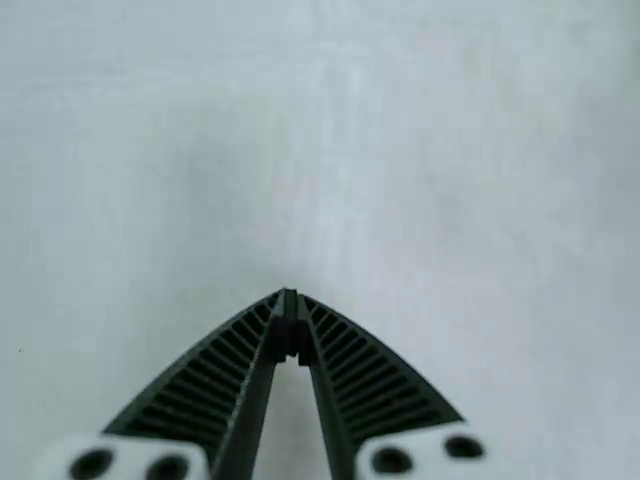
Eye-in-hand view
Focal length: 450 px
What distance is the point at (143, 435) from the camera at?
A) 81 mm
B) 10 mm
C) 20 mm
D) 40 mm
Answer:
A) 81 mm
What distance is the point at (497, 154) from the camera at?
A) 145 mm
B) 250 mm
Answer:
A) 145 mm
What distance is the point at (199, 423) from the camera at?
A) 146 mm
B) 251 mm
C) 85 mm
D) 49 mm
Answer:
C) 85 mm
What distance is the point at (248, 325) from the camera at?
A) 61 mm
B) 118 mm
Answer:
B) 118 mm
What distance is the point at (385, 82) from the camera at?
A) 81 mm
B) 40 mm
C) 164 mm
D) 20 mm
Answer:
C) 164 mm
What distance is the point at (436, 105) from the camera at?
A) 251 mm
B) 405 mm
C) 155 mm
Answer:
C) 155 mm
